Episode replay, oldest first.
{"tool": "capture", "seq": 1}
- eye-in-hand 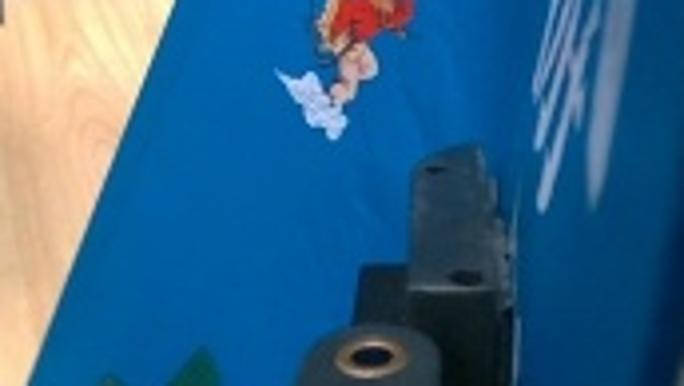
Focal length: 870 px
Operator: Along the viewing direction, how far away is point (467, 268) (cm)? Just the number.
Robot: 8
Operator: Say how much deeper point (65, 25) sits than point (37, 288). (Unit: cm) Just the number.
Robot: 17
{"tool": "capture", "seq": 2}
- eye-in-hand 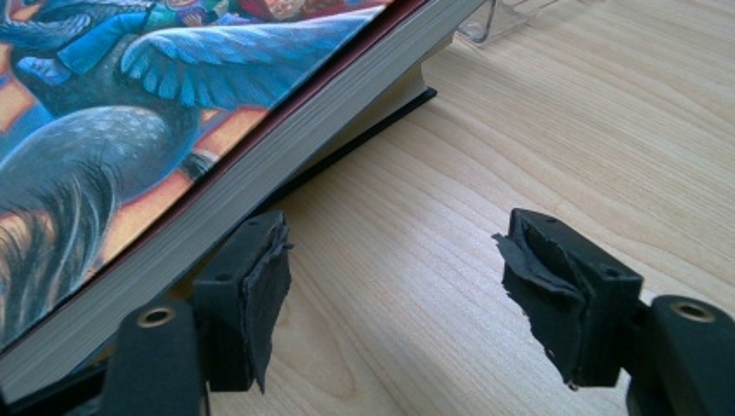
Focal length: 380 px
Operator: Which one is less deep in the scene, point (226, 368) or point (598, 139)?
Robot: point (226, 368)
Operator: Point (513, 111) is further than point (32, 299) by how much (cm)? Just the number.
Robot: 13
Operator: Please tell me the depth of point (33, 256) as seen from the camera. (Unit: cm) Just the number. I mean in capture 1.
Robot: 38
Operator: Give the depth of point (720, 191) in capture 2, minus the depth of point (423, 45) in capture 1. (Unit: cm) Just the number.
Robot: 3
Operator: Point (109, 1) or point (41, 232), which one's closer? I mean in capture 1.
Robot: point (41, 232)
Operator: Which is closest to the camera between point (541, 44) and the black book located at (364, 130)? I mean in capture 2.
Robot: black book located at (364, 130)
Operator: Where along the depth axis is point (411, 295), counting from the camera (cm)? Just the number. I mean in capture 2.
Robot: 15
